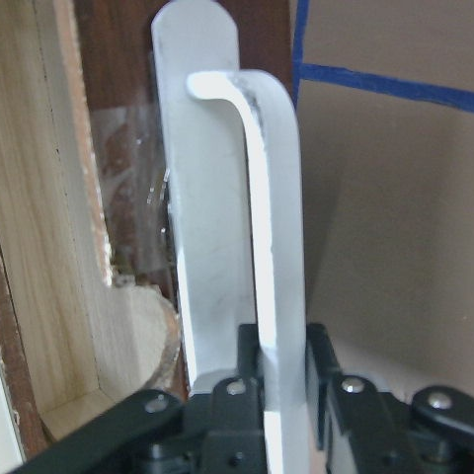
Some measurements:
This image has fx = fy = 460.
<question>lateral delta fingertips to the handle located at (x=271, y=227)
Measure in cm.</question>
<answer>left: 0.5</answer>
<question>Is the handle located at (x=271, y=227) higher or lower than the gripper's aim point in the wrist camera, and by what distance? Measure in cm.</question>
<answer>up: 4.7</answer>
